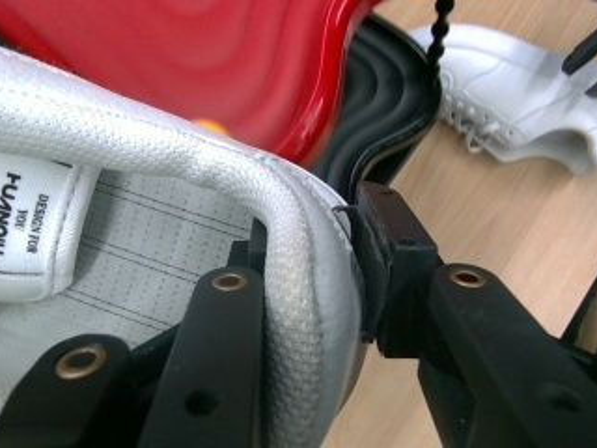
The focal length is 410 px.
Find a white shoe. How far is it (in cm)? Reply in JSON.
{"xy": [519, 107], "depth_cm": 42.8}
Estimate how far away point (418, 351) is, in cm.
8.7
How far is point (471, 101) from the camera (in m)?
0.449
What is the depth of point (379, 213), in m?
0.094
